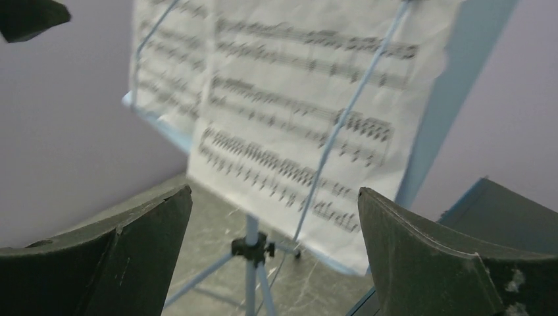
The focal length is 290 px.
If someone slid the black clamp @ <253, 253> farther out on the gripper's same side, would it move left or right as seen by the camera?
Left.
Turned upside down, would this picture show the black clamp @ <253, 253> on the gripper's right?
Yes.
